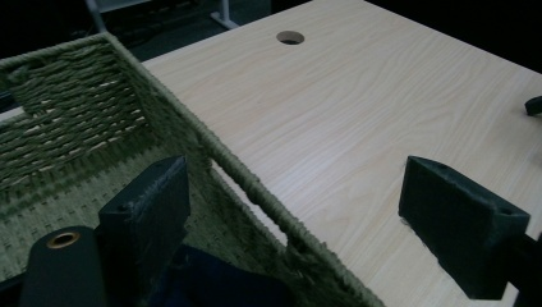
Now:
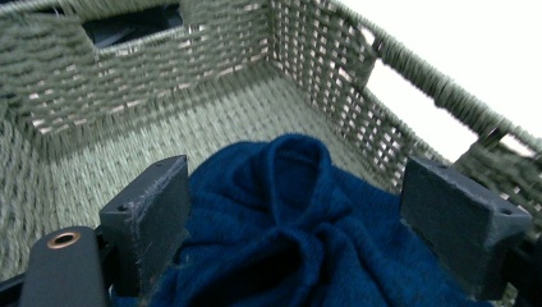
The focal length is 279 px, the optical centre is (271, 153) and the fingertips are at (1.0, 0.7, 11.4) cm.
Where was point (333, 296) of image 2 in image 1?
out of view
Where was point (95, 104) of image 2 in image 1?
out of view
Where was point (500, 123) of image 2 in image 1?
[293, 227]
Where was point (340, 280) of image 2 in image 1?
out of view
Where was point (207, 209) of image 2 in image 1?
out of view
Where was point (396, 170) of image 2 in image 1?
[256, 247]
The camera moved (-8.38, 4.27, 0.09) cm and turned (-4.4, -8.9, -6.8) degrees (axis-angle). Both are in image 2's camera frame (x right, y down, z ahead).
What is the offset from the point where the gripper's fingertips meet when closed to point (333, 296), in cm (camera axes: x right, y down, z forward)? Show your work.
Same point in image 1: out of view, so can't triangulate
Depth: about 14.5 cm
Right of the camera = (x - centre x) * depth / focal length = (333 - 271) * 14.5 / 279 = 3.2 cm
Down from the camera = (y - centre y) * depth / focal length = (296 - 153) * 14.5 / 279 = 7.4 cm
Offset = (right, down, depth) - fingertips = (3.2, 7.4, 14.5) - (1.0, 0.7, 11.4) = (2.2, 6.7, 3.1) cm
Between the fingers? no
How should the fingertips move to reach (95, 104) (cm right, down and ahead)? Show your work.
Same point in image 1: out of view, so can't triangulate
Depth: about 27.0 cm
Right of the camera: about -17.2 cm
Down from the camera: about -4.8 cm
Offset = (right, down, depth) - fingertips = (-17.2, -4.8, 27.0) - (1.0, 0.7, 11.4) = (-18.2, -5.5, 15.6) cm
Between the fingers? no
